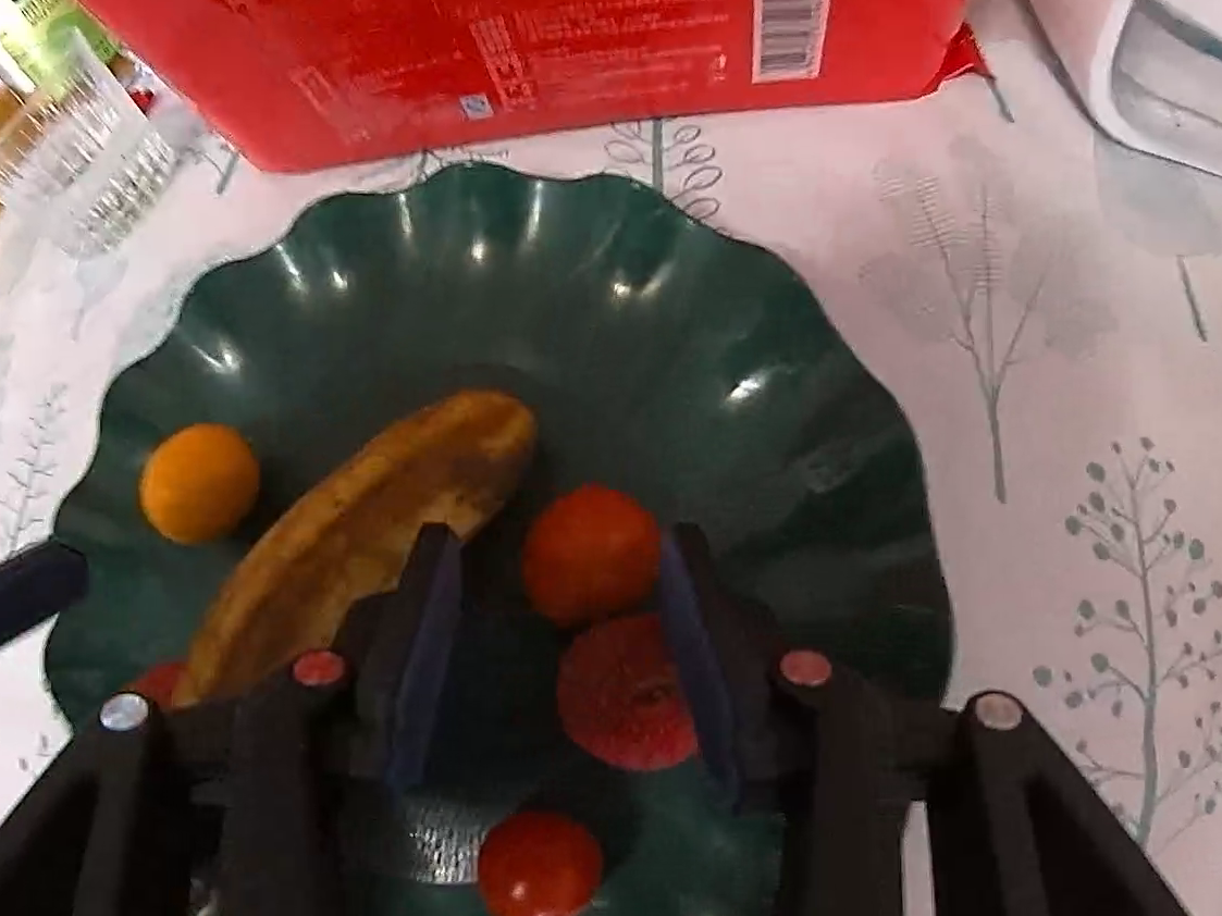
the dark green wavy plate near (775, 314)–the shiny red tomato near (541, 868) distance ... 13.1 cm
nearer item, the shiny red tomato near (541, 868) vs the dark green wavy plate near (775, 314) ... the shiny red tomato
the reddish orange round fruit near (592, 554) width across ... 3.1 cm
viewer distance to the desk near (1101, 380) ... 14.3 cm
